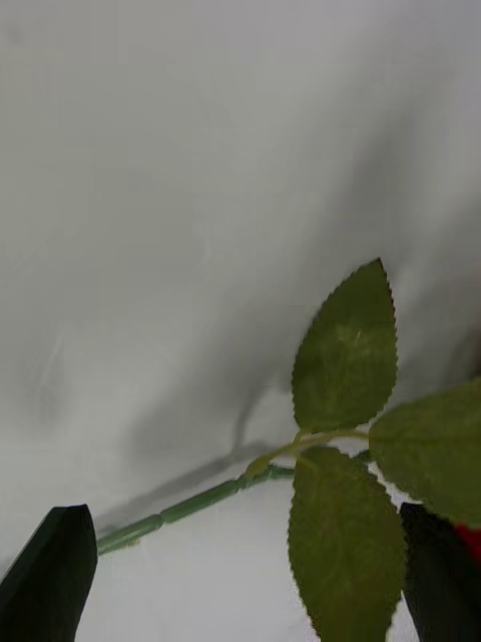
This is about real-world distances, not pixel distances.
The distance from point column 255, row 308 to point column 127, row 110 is 6.3 centimetres.
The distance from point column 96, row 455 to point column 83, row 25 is 11.8 centimetres.
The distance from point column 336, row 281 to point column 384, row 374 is 3.9 centimetres.
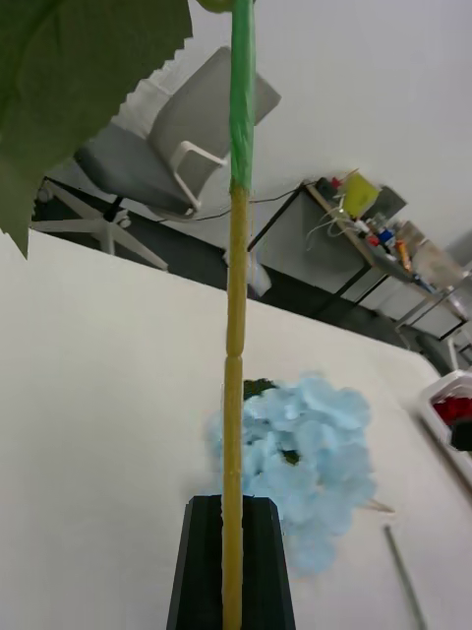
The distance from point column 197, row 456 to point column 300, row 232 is 248.8 centimetres.
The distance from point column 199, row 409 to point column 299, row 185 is 217.8 centimetres.
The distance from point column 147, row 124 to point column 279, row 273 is 154.5 centimetres.
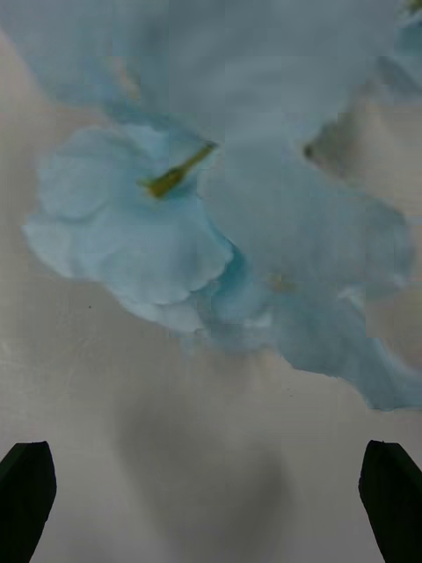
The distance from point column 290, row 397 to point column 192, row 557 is 7.5 centimetres.
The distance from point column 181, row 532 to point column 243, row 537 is 2.6 centimetres.
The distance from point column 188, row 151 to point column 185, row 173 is 1.1 centimetres.
